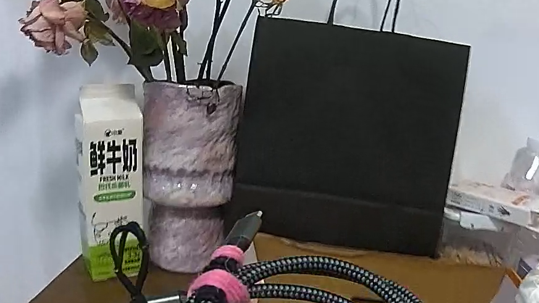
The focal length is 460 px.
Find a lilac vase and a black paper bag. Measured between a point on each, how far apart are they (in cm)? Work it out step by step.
Lilac vase: at (191, 124), depth ≈ 50.6 cm
Black paper bag: at (349, 119), depth ≈ 51.5 cm
Difference across the image ≈ 17.9 cm
Depth difference = 51.5 - 50.6 = 0.9 cm
Straight-line distance = sqrt(difference across the image^2 + depth difference^2) = sqrt(17.9^2 + 0.9^2) = 17.9 cm
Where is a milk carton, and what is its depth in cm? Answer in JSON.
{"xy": [109, 119], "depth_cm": 47.5}
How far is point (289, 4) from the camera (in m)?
0.577
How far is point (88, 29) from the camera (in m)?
0.436
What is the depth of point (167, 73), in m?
0.492
